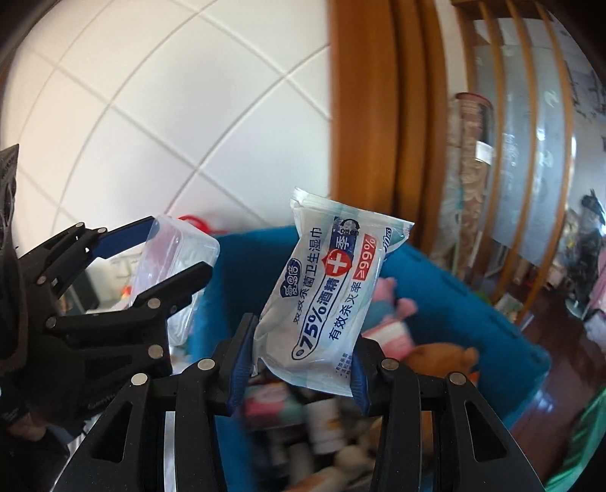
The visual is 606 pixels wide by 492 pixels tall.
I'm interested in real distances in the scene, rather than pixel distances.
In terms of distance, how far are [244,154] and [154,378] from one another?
0.726m

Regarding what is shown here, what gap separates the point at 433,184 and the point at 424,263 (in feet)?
1.843

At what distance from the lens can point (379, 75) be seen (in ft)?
1.719

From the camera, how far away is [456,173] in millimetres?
803

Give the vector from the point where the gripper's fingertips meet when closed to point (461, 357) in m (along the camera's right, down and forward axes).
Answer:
(0.215, 0.095, 0.103)

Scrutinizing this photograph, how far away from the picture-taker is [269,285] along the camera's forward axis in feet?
1.937

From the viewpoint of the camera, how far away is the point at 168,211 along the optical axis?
0.679 metres

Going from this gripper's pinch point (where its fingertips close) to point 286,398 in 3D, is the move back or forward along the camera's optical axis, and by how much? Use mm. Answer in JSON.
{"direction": "forward", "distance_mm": 155}

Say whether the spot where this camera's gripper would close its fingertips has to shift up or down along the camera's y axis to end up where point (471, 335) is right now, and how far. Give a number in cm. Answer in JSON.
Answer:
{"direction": "down", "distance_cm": 8.5}

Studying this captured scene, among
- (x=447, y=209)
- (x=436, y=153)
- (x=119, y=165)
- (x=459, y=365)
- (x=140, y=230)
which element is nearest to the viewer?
(x=140, y=230)

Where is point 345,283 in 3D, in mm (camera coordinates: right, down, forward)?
(20, 11, 97)

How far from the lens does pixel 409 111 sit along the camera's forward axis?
1.969 feet

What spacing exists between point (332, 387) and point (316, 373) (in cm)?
1.0

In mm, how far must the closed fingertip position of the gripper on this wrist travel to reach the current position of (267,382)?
260

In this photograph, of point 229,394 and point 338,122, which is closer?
point 229,394

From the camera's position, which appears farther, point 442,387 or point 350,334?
point 350,334

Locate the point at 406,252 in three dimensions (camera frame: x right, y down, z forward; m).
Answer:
(0.216, -0.011, 0.431)

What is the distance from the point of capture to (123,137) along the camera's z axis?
0.510 metres

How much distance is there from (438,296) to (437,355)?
133mm

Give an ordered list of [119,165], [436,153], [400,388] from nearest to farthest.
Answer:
[400,388], [119,165], [436,153]

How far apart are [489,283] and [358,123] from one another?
1.227 metres

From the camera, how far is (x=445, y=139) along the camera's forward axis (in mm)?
689

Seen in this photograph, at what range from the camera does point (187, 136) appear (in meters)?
0.592

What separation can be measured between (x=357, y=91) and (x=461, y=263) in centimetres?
92.5

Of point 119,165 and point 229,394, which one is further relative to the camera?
point 119,165

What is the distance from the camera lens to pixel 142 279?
139mm

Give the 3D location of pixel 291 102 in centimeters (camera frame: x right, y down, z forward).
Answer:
(-2.1, -50.6, 63.9)
